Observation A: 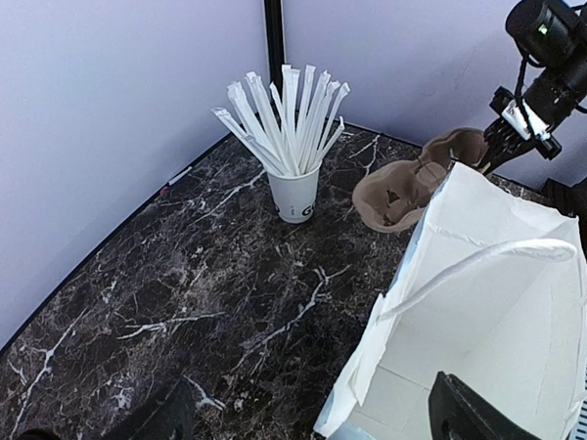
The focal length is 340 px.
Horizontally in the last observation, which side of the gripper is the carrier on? right
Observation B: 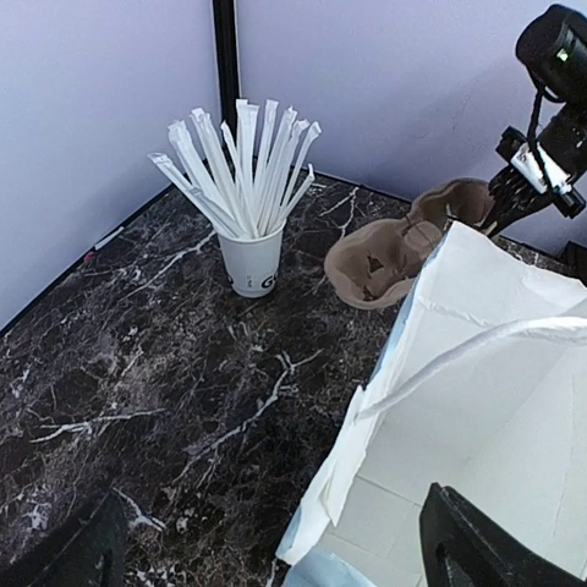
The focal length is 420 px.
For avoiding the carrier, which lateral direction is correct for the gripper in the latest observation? left
